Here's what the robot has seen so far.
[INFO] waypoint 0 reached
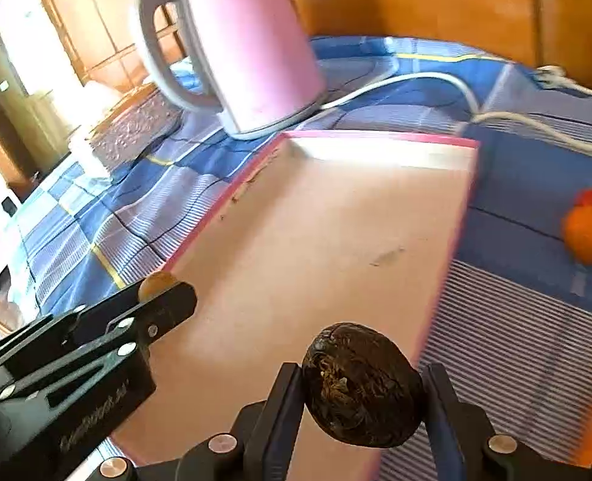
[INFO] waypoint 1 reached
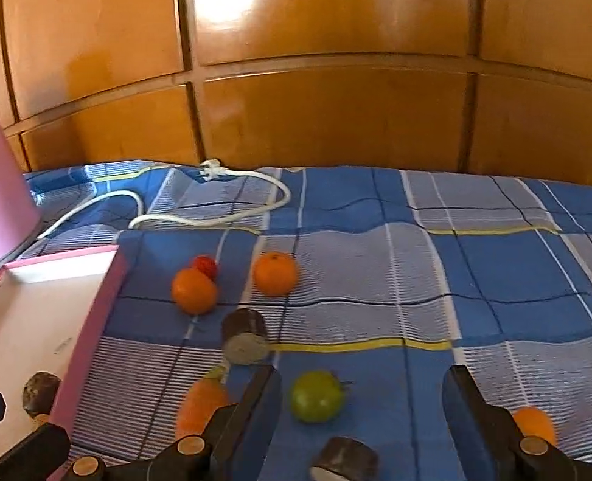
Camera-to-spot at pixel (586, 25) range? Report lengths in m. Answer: 0.339
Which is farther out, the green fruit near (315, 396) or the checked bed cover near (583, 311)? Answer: checked bed cover
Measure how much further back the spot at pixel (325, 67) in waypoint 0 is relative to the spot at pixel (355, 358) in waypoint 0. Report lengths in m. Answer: 0.430
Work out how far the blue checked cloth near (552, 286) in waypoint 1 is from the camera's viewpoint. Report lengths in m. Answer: 0.276
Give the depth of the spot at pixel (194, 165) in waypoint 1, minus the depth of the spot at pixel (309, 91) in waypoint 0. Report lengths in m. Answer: 0.133
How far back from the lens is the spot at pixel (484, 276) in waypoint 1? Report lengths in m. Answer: 0.302
